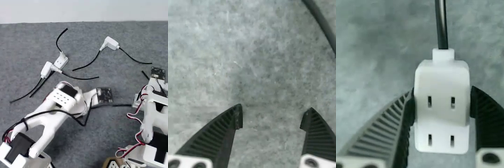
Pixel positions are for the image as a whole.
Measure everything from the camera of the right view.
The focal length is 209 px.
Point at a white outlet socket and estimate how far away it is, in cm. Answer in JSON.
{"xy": [441, 87], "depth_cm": 11.3}
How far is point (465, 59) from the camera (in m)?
0.14
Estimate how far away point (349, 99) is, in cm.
16.3
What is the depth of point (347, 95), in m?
0.16
